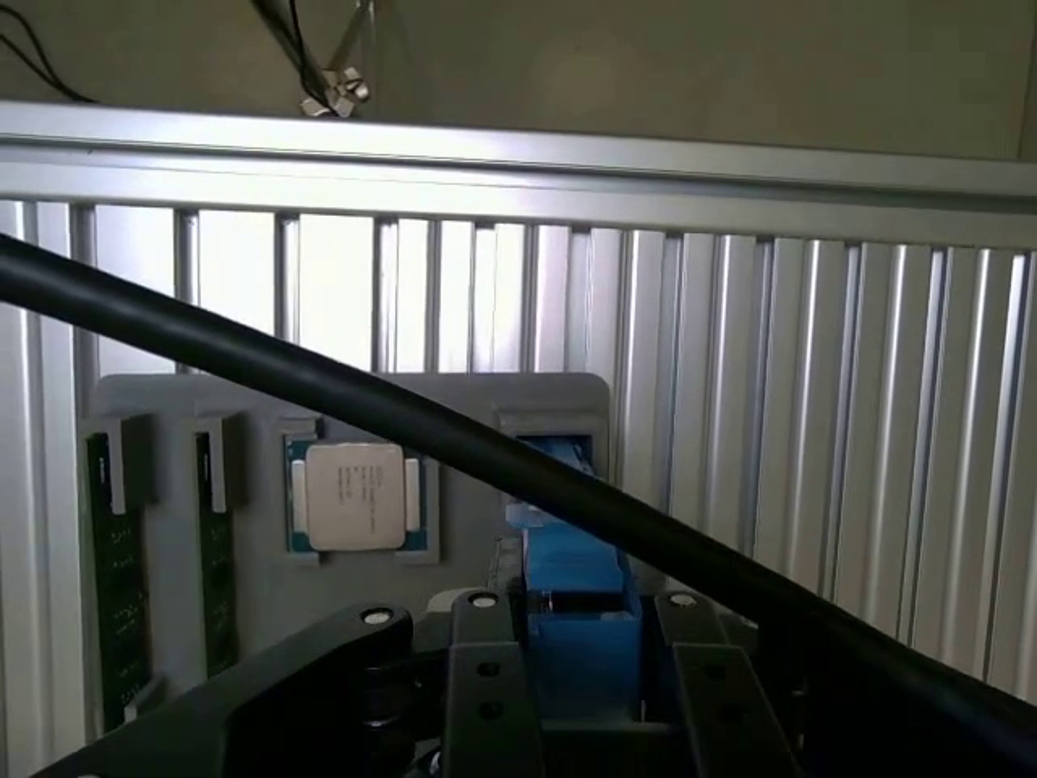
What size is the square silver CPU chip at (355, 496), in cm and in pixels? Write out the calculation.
Real size ≈ 4.3 cm
Edges: (355, 443), (355, 551)
Size in the image = 551 − 443 = 108 px
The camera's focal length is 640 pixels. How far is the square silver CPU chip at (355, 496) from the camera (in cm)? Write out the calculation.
Distance = focal length × real size ÷ size in the image = 640 × 4.3 ÷ 108 = 25.5 cm
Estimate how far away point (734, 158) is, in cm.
26.7
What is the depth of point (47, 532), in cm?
25.7
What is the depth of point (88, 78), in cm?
100.7
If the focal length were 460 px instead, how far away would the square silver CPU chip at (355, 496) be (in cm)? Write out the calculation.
Distance = focal length × real size ÷ size in the image = 460 × 4.3 ÷ 108 = 18.3 cm
